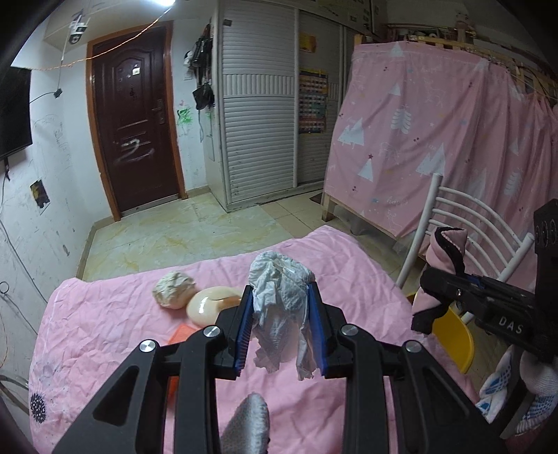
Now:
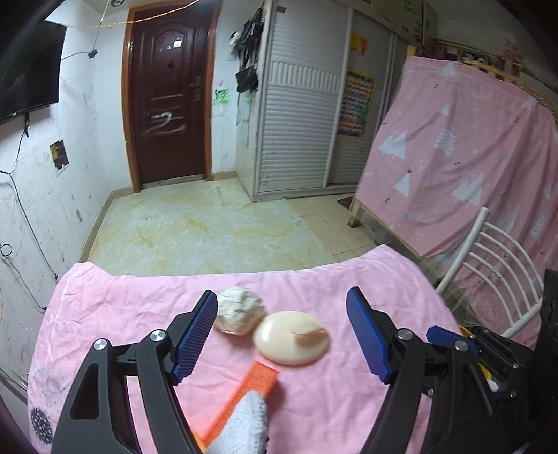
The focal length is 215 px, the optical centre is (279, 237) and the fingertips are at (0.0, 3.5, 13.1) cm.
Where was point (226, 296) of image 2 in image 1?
[164, 278]
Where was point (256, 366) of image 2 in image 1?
[181, 327]
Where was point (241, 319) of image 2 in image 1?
[173, 292]
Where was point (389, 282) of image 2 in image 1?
[315, 254]
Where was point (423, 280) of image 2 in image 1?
[356, 248]
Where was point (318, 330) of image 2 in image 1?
[233, 296]
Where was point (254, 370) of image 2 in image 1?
[179, 330]
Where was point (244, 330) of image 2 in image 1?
[178, 303]
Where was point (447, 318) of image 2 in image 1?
[382, 279]
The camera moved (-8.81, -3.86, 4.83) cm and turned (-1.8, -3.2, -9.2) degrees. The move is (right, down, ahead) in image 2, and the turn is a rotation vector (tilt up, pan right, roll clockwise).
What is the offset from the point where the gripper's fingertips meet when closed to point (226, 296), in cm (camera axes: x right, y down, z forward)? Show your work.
Same point in image 1: (164, 278)
Lens distortion: too large to triangulate
Depth by eye ≈ 20.7 cm
Right of the camera ≈ -5.4 cm
Down from the camera ≈ 6.0 cm
From the fingertips = (right, down, depth) - fingertips = (-5.4, 6.0, 20.7) - (0.0, 3.5, 13.1) = (-5.4, 2.5, 7.6) cm
Would closing now pinch that exact spot? no
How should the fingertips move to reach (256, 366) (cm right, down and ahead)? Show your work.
Same point in image 1: (181, 327)
Lens distortion: too large to triangulate
Depth by eye ≈ 16.1 cm
Right of the camera ≈ -2.1 cm
Down from the camera ≈ 11.1 cm
From the fingertips = (right, down, depth) - fingertips = (-2.1, 11.1, 16.1) - (0.0, 3.5, 13.1) = (-2.1, 7.6, 3.0) cm
Would closing now pinch that exact spot? no
